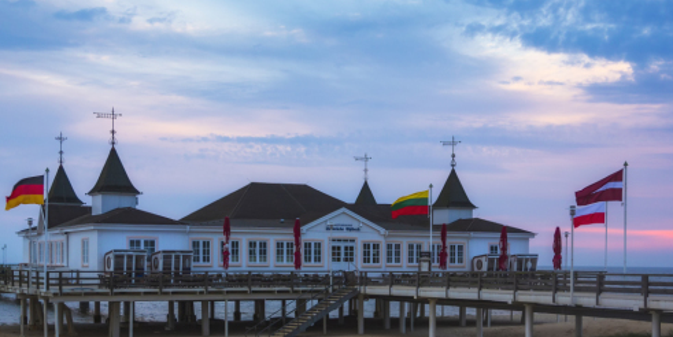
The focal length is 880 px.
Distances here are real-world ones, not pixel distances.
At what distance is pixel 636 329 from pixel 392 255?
494 inches

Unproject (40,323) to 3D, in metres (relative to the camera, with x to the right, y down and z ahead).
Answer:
(-14.30, 7.52, 42.54)

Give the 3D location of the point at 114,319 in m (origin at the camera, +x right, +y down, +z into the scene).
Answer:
(-8.63, 5.89, 34.19)

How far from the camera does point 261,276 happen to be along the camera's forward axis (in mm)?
36249

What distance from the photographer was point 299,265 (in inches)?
1508

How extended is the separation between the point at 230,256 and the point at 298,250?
362cm

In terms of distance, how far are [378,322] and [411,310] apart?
5.62 metres

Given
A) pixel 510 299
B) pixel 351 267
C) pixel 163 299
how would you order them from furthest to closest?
1. pixel 351 267
2. pixel 163 299
3. pixel 510 299

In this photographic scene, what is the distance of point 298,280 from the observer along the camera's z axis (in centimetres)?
3677

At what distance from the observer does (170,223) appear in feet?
127

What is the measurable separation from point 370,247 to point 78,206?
19.4 m

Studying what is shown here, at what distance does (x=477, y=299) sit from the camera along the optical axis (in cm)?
2968

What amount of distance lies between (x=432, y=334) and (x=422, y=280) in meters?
2.09

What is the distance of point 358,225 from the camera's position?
42.6 meters

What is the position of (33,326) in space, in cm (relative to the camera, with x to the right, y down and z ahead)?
(-1427, 746, 4148)

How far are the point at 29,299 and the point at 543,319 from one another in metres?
29.8

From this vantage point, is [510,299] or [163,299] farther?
[163,299]

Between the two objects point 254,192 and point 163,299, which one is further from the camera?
point 254,192

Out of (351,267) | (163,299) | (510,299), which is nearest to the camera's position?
(510,299)

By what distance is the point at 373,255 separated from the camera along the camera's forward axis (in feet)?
141

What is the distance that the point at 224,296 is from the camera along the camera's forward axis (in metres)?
34.7

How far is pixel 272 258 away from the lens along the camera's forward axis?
41091 millimetres
